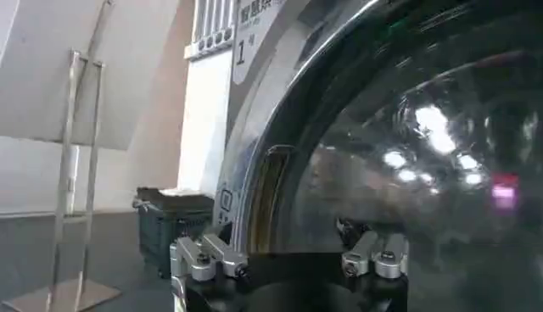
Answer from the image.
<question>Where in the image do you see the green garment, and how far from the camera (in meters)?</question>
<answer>Not found</answer>
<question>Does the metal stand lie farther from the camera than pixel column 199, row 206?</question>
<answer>No</answer>
